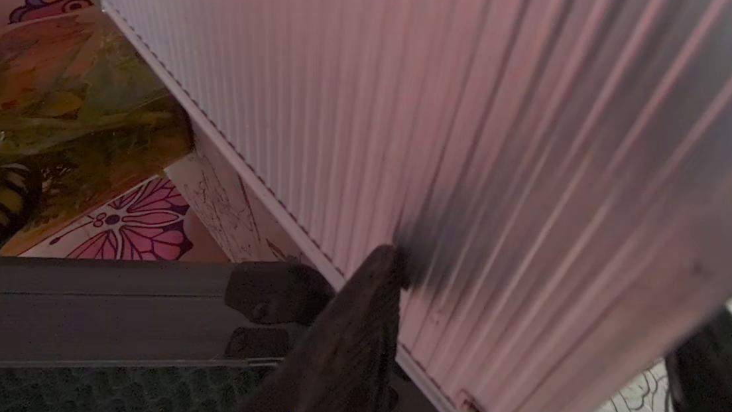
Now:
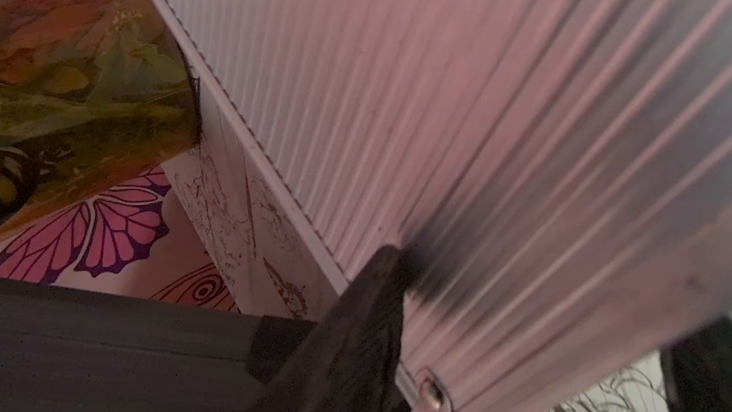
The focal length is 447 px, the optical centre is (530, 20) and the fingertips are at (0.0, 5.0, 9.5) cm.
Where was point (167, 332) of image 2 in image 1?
[150, 281]
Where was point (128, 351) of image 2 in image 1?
[119, 299]
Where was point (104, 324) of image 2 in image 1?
[94, 280]
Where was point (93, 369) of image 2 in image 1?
[88, 316]
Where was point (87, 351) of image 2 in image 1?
[82, 303]
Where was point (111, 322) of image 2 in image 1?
[100, 278]
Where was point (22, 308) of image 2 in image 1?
[20, 275]
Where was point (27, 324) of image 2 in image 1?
[24, 286]
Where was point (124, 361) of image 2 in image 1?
[115, 307]
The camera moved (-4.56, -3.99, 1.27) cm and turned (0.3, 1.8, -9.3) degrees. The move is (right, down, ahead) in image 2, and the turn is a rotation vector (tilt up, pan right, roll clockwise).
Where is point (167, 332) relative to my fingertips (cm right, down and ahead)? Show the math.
In image 1: (150, 281)
Lens distortion: small
Without the rotation = (150, 281) rotated by (-0.3, -1.8, 9.3) degrees = (85, 224)
Disparity in y = 224 - 332 = -108 px
Pixels from centre = 224 - 20 = 204 px
Depth = (focal length · move down - pixels from centre · move ahead) / disparity = (447 · (-3.99) - 204 · 1.27) / (-108) = (-1783.53 - 259.08) / (-108) = -2042.61 / (-108) = 18.9 cm
Right of the camera ≈ -15.4 cm
Down from the camera ≈ 12.4 cm
Offset = (right, down, depth) - fingertips = (-15.4, 12.4, 18.9) - (0.0, 5.0, 9.5) = (-15.4, 7.4, 9.4) cm
If I closed now, would that point be between the fingertips? no
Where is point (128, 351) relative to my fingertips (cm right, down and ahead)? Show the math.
In image 1: (119, 299)
Lens distortion: small
Without the rotation = (119, 299) rotated by (-0.3, -1.8, 9.3) degrees = (49, 237)
Disparity in y = 237 - 351 = -114 px
Pixels from centre = 237 - 20 = 217 px
Depth = (focal length · move down - pixels from centre · move ahead) / disparity = (447 · (-3.99) - 217 · 1.27) / (-114) = (-1783.53 - 275.59) / (-114) = -2059.12 / (-114) = 18.1 cm
Right of the camera ≈ -16.3 cm
Down from the camera ≈ 12.6 cm
Offset = (right, down, depth) - fingertips = (-16.3, 12.6, 18.1) - (0.0, 5.0, 9.5) = (-16.3, 7.6, 8.6) cm
If I closed now, would that point be between the fingertips? no
